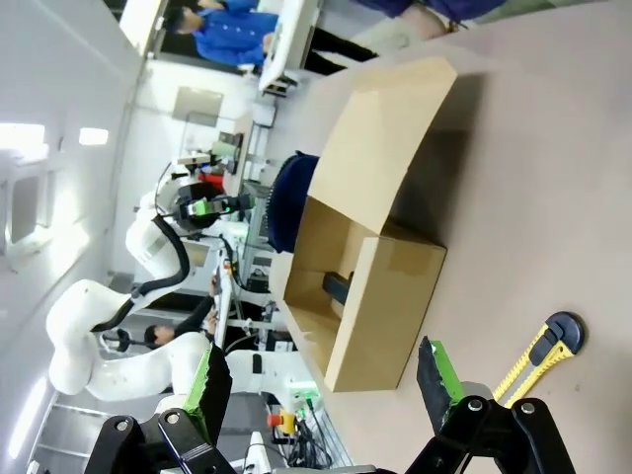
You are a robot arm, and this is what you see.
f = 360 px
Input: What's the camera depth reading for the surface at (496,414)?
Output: 9.1 centimetres
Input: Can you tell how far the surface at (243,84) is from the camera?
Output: 539.2 centimetres
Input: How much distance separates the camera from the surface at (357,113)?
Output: 46.6 centimetres
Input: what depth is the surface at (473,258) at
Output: 32.6 centimetres
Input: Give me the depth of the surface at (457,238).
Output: 35.1 centimetres
